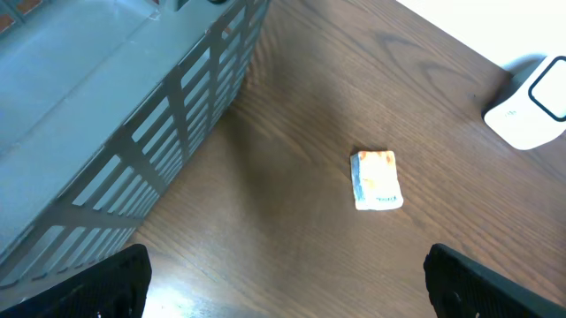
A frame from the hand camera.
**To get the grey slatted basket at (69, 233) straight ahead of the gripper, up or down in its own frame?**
Down

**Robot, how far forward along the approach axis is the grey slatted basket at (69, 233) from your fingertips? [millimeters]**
Around 41 mm

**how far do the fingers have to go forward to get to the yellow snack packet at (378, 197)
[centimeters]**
Around 23.3 cm

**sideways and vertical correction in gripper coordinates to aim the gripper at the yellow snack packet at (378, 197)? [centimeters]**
Right 11.7 cm, down 12.9 cm

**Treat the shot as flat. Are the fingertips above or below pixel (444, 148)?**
Below

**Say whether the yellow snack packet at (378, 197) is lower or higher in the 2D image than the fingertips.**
Higher

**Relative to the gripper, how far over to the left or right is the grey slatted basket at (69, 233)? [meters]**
Left 0.108 m

